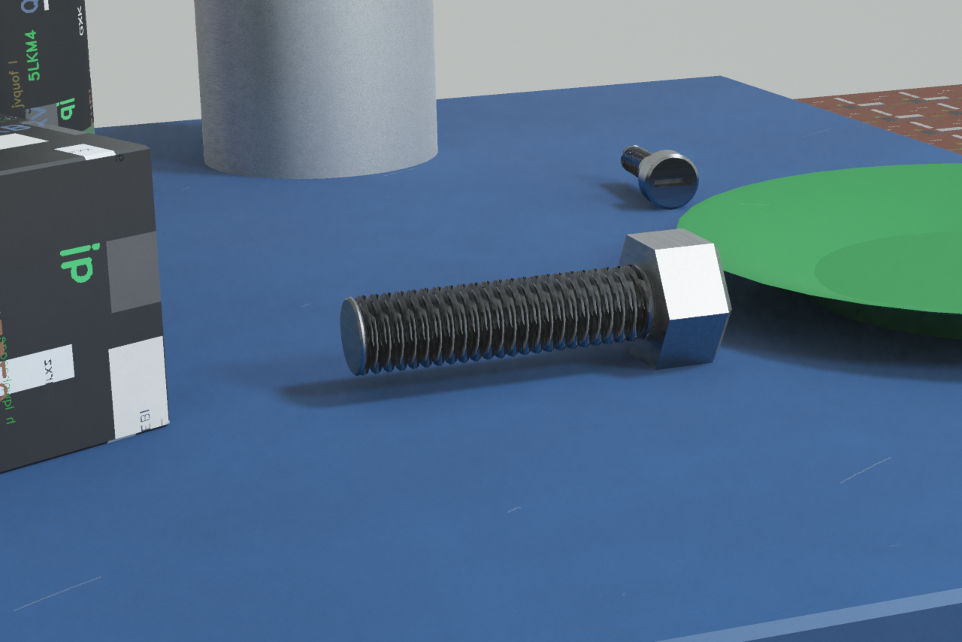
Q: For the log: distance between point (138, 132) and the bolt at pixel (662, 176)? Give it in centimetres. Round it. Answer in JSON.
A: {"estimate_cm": 26}
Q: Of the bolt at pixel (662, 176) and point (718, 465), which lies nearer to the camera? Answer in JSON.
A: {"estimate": "point (718, 465)"}
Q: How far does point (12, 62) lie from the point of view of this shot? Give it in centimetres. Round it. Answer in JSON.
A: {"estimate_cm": 60}
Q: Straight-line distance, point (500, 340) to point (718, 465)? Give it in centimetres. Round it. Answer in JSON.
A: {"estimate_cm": 8}
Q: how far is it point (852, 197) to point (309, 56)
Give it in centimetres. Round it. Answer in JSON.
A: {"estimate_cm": 21}
